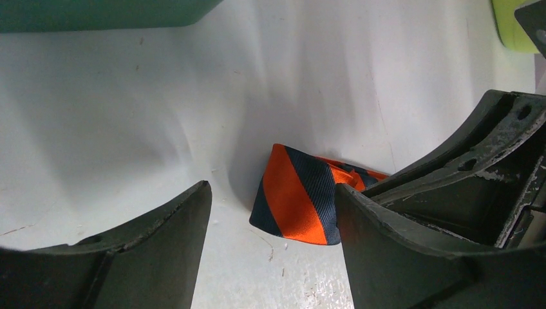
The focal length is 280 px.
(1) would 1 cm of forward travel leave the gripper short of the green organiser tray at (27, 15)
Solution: yep
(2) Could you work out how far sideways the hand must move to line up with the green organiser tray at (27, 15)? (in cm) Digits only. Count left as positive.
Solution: +9.1
